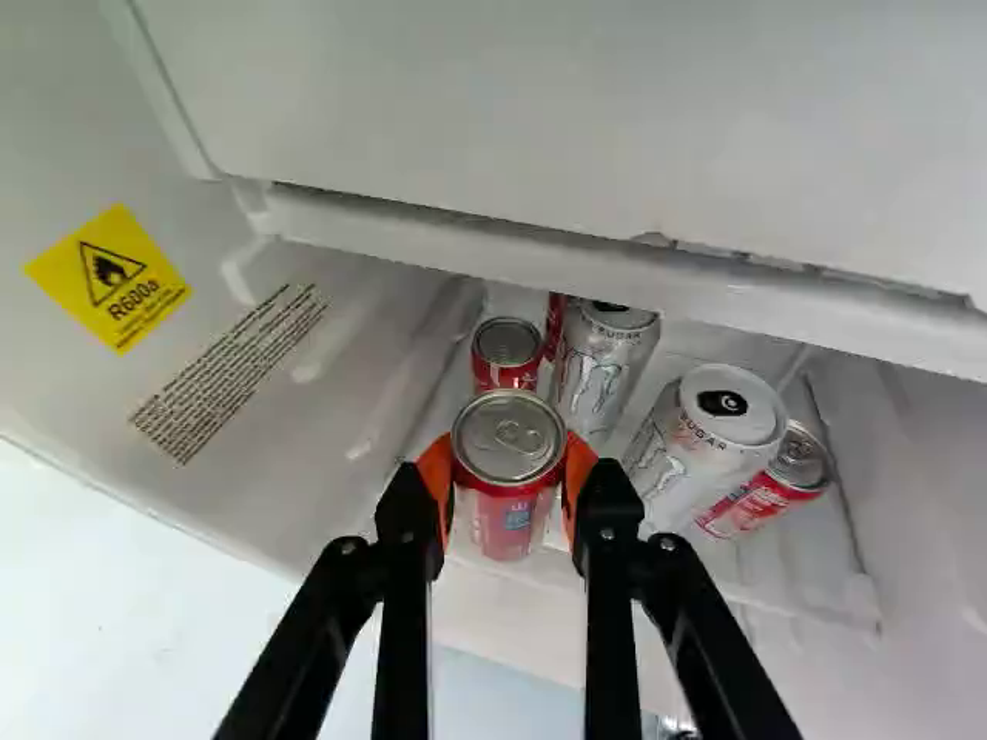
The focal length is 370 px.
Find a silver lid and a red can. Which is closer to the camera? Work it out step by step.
Silver lid: pixel (799, 466), depth ≈ 23.3 cm
Red can: pixel (505, 343), depth ≈ 28.1 cm
Comparison: 23.3 < 28.1
Answer: silver lid
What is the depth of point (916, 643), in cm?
22.6
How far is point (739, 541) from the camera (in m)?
0.30
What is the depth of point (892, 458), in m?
0.28
